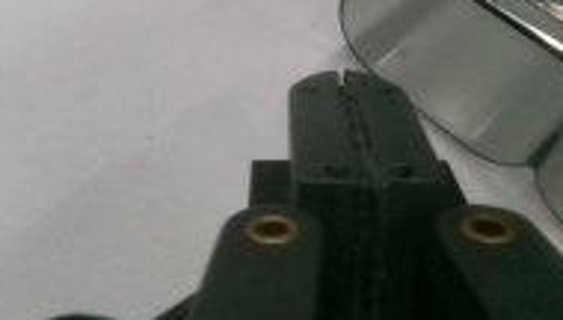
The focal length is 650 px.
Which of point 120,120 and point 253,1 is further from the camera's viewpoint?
point 253,1

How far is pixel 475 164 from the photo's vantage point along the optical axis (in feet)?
0.524

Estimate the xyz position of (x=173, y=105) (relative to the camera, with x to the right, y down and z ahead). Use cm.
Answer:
(-2.7, -1.4, 16.2)

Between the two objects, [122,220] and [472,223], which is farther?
[122,220]

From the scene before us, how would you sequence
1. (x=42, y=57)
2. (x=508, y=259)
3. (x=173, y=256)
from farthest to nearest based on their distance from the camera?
(x=42, y=57) → (x=173, y=256) → (x=508, y=259)

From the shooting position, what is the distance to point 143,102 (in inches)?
6.38

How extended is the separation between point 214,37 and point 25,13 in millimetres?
53

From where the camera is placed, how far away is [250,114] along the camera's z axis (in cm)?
16.3

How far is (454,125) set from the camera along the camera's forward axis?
160 millimetres

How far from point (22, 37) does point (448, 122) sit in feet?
0.375

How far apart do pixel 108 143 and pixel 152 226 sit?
0.97 inches

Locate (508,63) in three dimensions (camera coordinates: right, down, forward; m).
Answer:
(0.047, -0.020, 0.131)

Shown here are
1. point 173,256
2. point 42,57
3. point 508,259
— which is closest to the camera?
point 508,259

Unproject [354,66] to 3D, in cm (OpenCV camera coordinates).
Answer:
(2.0, -2.5, 17.3)

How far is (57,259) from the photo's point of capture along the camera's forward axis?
141 mm

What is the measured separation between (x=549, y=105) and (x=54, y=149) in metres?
0.112

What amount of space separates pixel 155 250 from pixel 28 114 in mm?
49

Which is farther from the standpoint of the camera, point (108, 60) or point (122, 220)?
point (108, 60)

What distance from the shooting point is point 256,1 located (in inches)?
7.13

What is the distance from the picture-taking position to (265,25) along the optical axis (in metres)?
0.177

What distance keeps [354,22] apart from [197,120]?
47 mm

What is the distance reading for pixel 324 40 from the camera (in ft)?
0.577

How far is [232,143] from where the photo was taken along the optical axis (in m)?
0.158
